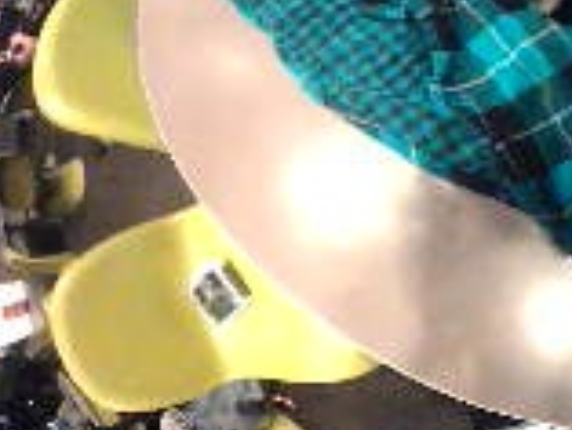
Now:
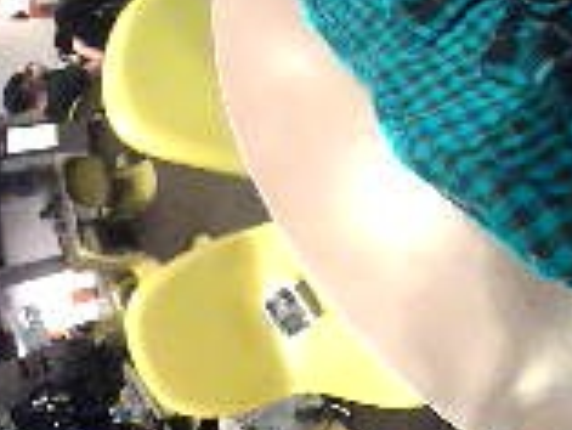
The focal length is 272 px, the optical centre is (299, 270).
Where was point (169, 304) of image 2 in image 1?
[93, 294]
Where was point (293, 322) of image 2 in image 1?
[222, 305]
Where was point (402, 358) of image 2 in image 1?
[308, 290]
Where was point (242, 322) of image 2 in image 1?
[170, 310]
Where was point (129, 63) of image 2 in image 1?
[60, 44]
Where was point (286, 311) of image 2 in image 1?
[213, 295]
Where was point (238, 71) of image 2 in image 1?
[157, 40]
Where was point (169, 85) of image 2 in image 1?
[95, 64]
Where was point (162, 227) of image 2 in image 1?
[89, 228]
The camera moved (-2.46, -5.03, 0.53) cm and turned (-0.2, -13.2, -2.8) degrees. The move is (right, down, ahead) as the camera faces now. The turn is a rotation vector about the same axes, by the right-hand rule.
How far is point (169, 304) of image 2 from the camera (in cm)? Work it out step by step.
Match in image 1: (93, 294)
Lens distortion: too large to triangulate
Estimated depth: about 63.3 cm
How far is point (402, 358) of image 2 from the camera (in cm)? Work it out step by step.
Match in image 1: (308, 290)
Lens distortion: too large to triangulate
Estimated depth: about 19.1 cm
